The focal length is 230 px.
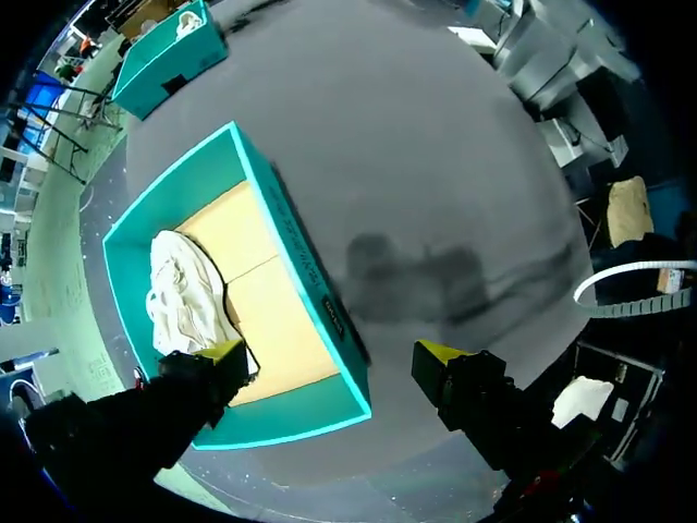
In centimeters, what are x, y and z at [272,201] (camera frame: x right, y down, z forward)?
(-7.8, -6.9, 25.1)

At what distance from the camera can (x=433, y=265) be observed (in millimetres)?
345

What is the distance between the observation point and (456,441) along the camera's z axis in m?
0.339

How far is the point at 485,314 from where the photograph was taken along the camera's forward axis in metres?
0.341

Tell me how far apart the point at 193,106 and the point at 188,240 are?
1.121ft

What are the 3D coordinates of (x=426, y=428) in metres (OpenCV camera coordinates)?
(0.168, 0.331, 0.342)

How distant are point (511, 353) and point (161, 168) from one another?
829mm

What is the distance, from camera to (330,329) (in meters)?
0.231

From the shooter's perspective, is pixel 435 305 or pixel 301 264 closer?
pixel 301 264

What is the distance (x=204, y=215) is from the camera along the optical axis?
0.356 meters

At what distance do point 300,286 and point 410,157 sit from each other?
0.285 m

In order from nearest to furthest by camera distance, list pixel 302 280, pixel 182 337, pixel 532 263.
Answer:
pixel 302 280
pixel 182 337
pixel 532 263

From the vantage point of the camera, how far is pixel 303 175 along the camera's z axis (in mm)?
353

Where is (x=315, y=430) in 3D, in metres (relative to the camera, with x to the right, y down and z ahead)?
(-0.030, 0.199, 0.215)

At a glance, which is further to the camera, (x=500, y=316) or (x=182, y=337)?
(x=500, y=316)

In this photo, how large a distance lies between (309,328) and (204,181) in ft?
0.921

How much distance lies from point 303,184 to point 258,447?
542 mm

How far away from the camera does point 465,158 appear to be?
34.3 cm

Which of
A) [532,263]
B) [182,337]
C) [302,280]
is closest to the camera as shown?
[302,280]

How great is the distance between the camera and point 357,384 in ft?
0.718

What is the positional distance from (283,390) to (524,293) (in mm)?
483

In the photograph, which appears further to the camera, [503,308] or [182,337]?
[503,308]

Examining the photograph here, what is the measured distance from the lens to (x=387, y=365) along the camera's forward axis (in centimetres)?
34.7
